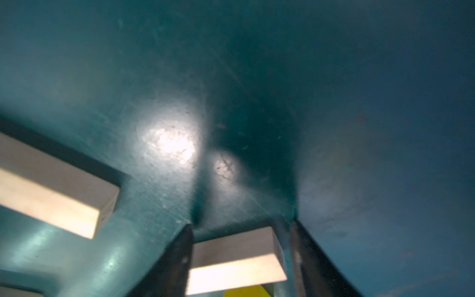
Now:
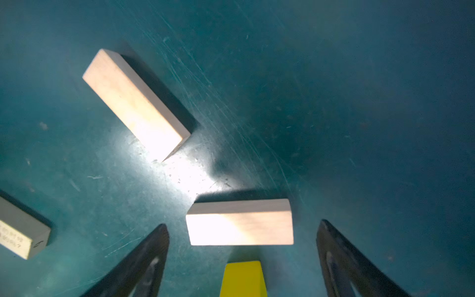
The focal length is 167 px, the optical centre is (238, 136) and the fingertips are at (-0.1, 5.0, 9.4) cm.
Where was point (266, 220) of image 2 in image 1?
[247, 266]
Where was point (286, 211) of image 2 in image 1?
[268, 254]
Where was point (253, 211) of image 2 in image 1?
[231, 260]
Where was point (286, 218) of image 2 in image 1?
[270, 261]
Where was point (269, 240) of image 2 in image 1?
[257, 281]
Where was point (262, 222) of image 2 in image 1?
[244, 268]
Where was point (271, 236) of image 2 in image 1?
[259, 277]
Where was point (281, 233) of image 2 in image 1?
[269, 273]
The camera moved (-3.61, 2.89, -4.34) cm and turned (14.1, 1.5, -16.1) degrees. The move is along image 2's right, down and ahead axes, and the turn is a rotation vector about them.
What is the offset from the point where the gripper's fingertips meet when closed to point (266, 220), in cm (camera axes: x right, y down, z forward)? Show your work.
In image 1: (247, 266)
Lens distortion: small
With the camera's turn undone = (247, 266) rotated by (-14.1, -1.5, 16.1) degrees = (191, 345)
Shift in y = 345 − 220 = 125 px
Pixels from centre = 345 − 136 = 209 px
Depth = (focal length × move down − pixels from centre × move ahead) / shift = (167 × 2.89 − 209 × (-4.34)) / 125 = (482.63 − (-907.06)) / 125 = 1389.69 / 125 = 11.1 cm
Right of the camera ≈ 1.8 cm
Down from the camera ≈ 5.2 cm
From the fingertips = (right, down, depth) − fingertips = (1.8, 5.2, 11.1) − (-0.1, 5.0, 9.4) = (1.9, 0.2, 1.7) cm
Between the fingers? maybe
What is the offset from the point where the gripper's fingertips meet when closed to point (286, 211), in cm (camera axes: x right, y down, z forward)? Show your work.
In image 1: (268, 254)
Lens distortion: small
With the camera's turn undone = (268, 254) rotated by (-14.1, -1.5, 16.1) degrees = (221, 334)
Shift in y = 334 − 211 = 123 px
Pixels from centre = 334 − 136 = 198 px
Depth = (focal length × move down − pixels from centre × move ahead) / shift = (167 × 2.89 − 198 × (-4.34)) / 123 = (482.63 − (-859.32)) / 123 = 1341.95 / 123 = 10.9 cm
Right of the camera ≈ 3.1 cm
Down from the camera ≈ 4.6 cm
From the fingertips = (right, down, depth) − fingertips = (3.1, 4.6, 10.9) − (-0.1, 5.0, 9.4) = (3.2, -0.4, 1.5) cm
Between the fingers? maybe
